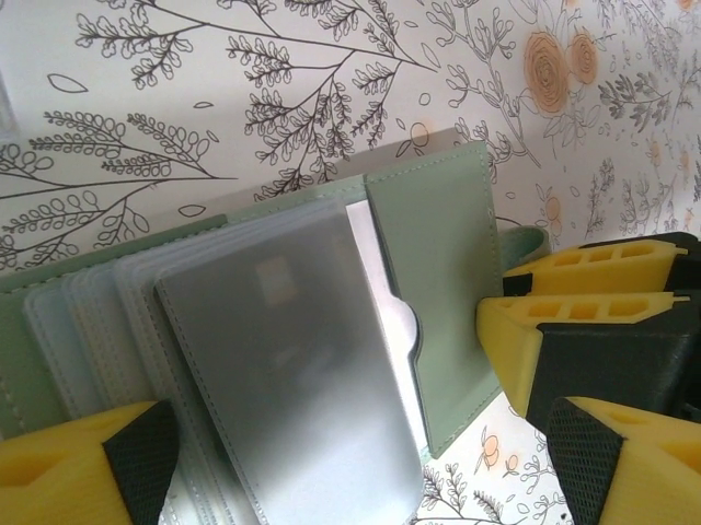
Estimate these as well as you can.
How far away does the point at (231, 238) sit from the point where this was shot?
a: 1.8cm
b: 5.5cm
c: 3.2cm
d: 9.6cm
d: 9.6cm
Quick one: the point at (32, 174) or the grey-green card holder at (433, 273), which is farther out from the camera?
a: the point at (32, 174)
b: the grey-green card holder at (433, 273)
b: the grey-green card holder at (433, 273)
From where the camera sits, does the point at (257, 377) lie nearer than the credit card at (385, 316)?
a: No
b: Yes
b: Yes
